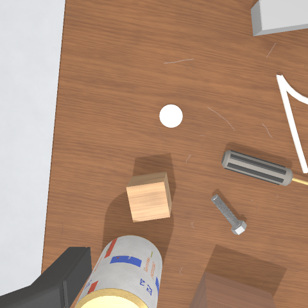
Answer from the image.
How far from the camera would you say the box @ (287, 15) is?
11.3 in
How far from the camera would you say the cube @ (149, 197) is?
13.6 in
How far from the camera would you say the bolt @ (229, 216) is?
14.5 in
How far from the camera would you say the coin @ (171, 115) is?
14.2 in
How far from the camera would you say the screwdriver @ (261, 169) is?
13.6 in
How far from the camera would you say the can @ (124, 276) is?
12.4 in
